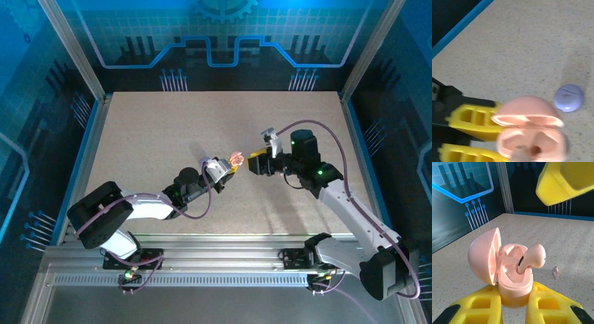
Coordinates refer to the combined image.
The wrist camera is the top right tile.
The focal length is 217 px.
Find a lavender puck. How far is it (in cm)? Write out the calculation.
Position in the image: (568, 98)
Edges: (553, 98), (583, 98)
Span in pixels = 583 - 553 = 30 px
True span: about 4.8 cm
Depth = focal length * true span / span in pixels = 217 * 4.8 / 30 = 34.7 cm
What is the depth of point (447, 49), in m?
0.67
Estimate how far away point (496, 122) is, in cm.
15.1
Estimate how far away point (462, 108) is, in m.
0.17
